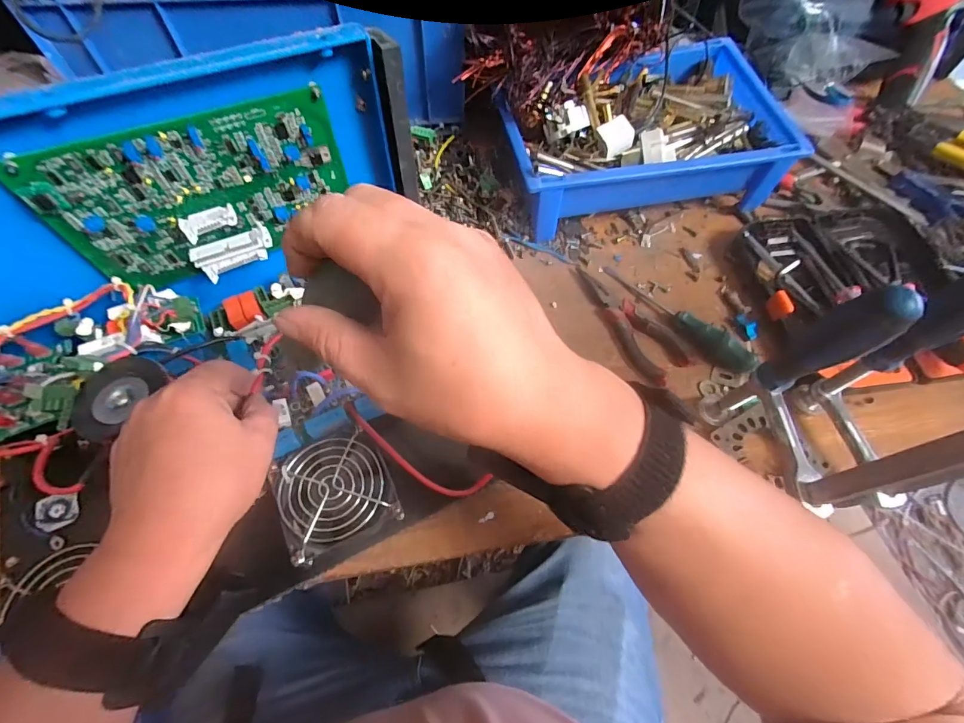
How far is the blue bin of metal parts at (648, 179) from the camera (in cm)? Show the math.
Opposite edges: (531, 226), (813, 146)
True size across the view ~ 35.3 cm
Size in pixels = sqrt((813 - 531)**2 + (226 - 146)**2) = 293 px
Focal length ~ 430 px
Distance = focal length * true size / size in pixels = 430 * 35.3 / 293 = 51.8 cm
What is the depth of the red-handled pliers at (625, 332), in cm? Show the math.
Opposite edges: (577, 264), (680, 366)
True size across the view ~ 15.1 cm
Size in pixels = sqrt((680 - 577)**2 + (366 - 264)**2) = 145 px
Distance = focal length * true size / size in pixels = 430 * 15.1 / 145 = 44.8 cm
